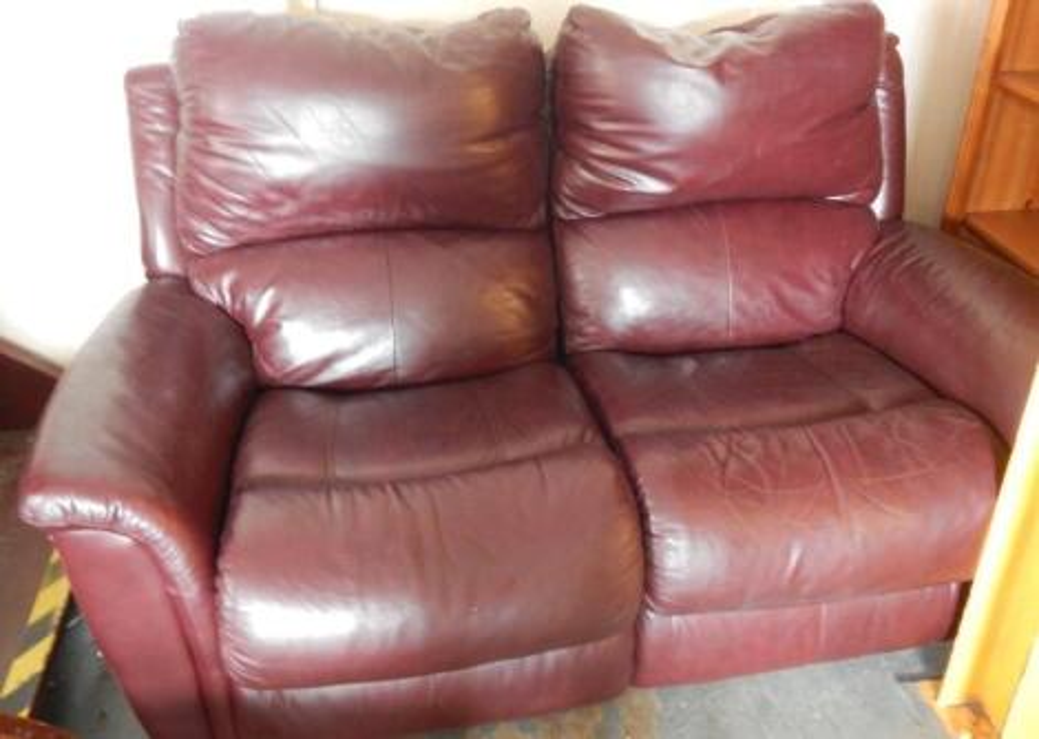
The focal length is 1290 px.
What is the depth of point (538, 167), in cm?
229.4
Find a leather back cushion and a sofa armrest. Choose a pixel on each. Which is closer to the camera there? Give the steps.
Leather back cushion: pixel (365, 193), depth ~ 218.0 cm
Sofa armrest: pixel (147, 432), depth ~ 183.0 cm
Compare the depths: 183.0 < 218.0
Closer to the camera: sofa armrest
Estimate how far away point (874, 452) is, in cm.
195.8
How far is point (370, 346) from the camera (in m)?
2.189
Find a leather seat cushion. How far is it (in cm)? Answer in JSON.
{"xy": [796, 472], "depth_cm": 193.0}
